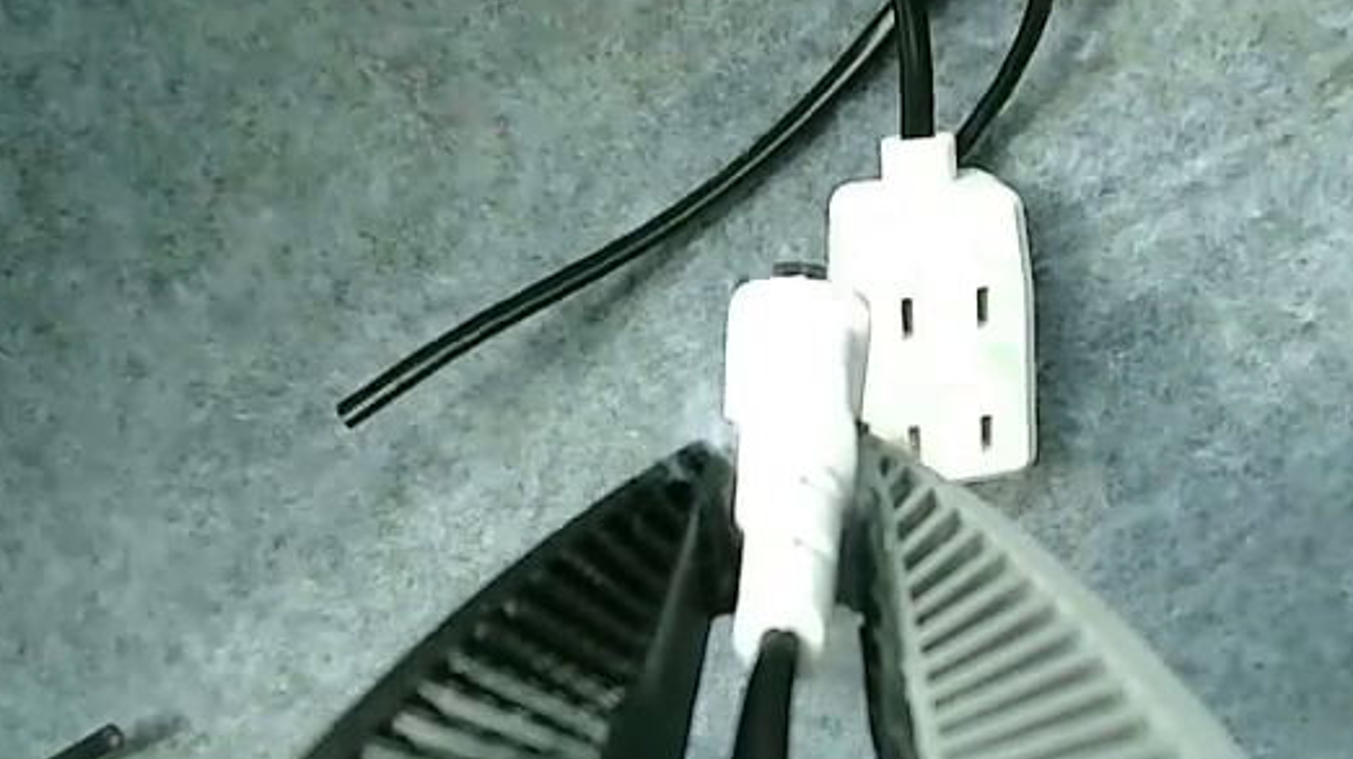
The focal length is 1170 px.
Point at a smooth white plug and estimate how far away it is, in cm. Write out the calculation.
Pixel: (791, 418)
Edge pixels: (734, 472), (854, 472)
Size in the image = 854 - 734 = 120 px
True size ≈ 1.3 cm
Depth = focal length × true size / size in the image = 1170 × 1.3 / 120 = 12.7 cm
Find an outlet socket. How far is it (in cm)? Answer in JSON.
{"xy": [942, 330], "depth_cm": 18.6}
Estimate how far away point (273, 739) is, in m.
0.235
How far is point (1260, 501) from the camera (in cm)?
20.6
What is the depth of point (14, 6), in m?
0.211
